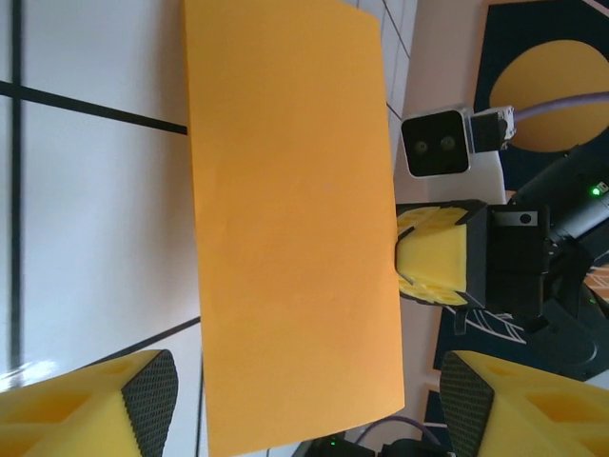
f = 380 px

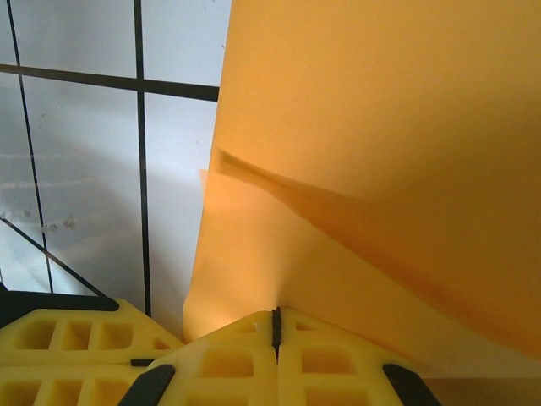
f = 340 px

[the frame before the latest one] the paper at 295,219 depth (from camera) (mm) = 157
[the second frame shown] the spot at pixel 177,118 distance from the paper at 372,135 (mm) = 61
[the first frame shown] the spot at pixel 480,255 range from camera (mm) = 205
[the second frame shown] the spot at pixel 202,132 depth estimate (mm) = 98
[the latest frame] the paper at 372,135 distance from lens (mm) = 69
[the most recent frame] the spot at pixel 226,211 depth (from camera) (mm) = 99
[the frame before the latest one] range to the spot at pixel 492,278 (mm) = 227
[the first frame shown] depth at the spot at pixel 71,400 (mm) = 69
